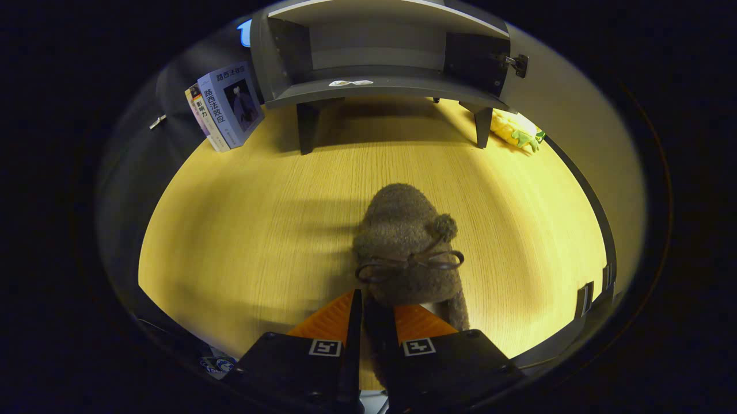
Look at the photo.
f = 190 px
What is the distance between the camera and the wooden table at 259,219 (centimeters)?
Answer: 22.4 centimeters
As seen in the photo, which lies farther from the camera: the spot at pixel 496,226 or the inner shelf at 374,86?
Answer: the spot at pixel 496,226
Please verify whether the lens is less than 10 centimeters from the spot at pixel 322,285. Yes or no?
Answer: no
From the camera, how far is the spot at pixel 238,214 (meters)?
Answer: 0.229 meters
